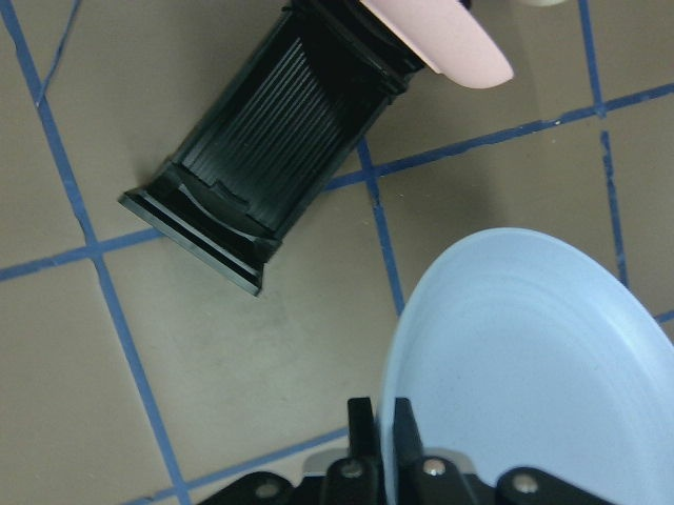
How far away does the point at (157, 38) sit from the point where this was shot? No need to be exact. Spell it out.
=> thirty-nine centimetres
What's the camera's distance to the point at (180, 43)? No need to be exact. Spell it out.
=> thirty-nine centimetres
Where along the depth axis is the point at (575, 289), counting from the camera? No need to be exact. Spell it out.
=> twenty-three centimetres
the camera and the point at (621, 314) less than 9.2 centimetres apart? (yes/no)
=> no
If I'm looking through this camera, how far away is the point at (583, 447)? No need to be exact. Spell it out.
=> twenty-two centimetres
How far away from the viewer does the point at (121, 289) sit? No need to be exact. Spell it out.
=> forty-two centimetres
What depth does the camera see the point at (592, 348) at? No need to be exact. Spell it out.
=> twenty-three centimetres
How much is the distance from the point at (157, 38) to the point at (592, 348)? No need to be exact. Spell it out.
=> thirty-eight centimetres
